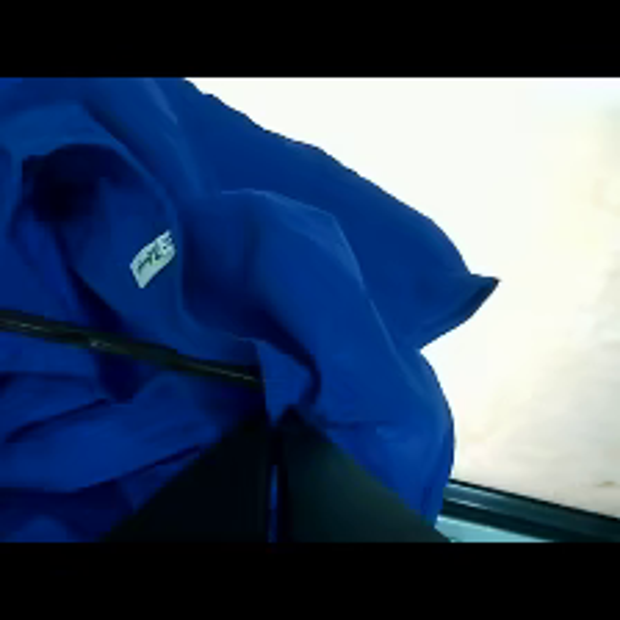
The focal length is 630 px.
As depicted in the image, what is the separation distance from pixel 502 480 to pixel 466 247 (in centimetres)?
16.9

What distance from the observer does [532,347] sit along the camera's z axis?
1.433ft

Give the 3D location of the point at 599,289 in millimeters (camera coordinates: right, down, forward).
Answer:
(220, -36, 426)

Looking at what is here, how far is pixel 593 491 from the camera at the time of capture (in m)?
0.453

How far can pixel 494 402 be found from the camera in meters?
0.447

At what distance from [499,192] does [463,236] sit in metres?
0.036

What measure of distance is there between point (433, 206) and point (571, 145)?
3.73 inches

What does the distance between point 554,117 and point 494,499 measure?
0.264 metres

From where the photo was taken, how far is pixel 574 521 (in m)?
0.458

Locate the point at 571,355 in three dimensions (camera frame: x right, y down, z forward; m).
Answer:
(0.207, 0.009, 0.436)

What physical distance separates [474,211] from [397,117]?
0.265 ft

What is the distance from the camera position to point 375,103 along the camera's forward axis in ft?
1.378

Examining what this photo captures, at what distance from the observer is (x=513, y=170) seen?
1.375 ft

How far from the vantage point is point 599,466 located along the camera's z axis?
1.474 ft

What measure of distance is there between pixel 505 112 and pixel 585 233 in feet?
0.315

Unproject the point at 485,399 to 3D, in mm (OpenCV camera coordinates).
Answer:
(152, 40, 447)

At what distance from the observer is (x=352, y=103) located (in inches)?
16.57

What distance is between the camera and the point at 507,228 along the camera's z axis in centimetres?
42.4
